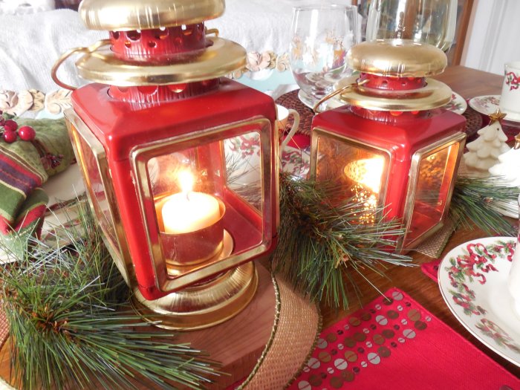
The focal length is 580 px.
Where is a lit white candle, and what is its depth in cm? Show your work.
Pixel: (189, 209)
Edges: (163, 223), (211, 195)
Apparent span = √((211 - 163)² + (223 - 195)²) = 56 px
Actual span ≈ 3.7 cm
Distance = focal length × actual span / apparent span = 580 × 3.7 / 56 = 38.3 cm
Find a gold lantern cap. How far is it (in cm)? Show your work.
Pixel: (162, 73)
Edges: (79, 72), (245, 60)
Apparent span = √((245 - 79)² + (72 - 60)²) = 166 px
Actual span ≈ 9.7 cm
Distance = focal length × actual span / apparent span = 580 × 9.7 / 166 = 33.9 cm
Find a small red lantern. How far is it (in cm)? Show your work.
Pixel: (392, 136)
Edges: (385, 41), (403, 250)
Apparent span = √((403 - 385)² + (250 - 41)²) = 210 px
Actual span ≈ 15.9 cm
Distance = focal length × actual span / apparent span = 580 × 15.9 / 210 = 43.9 cm
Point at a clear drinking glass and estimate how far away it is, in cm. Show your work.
Pixel: (321, 47)
Edges: (308, 105), (331, 4)
Apparent span = √((331 - 308)² + (105 - 4)²) = 104 px
Actual span ≈ 12.3 cm
Distance = focal length × actual span / apparent span = 580 × 12.3 / 104 = 68.6 cm
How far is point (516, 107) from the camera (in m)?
0.680
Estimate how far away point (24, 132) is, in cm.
51.7
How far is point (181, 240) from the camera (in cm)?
38.5
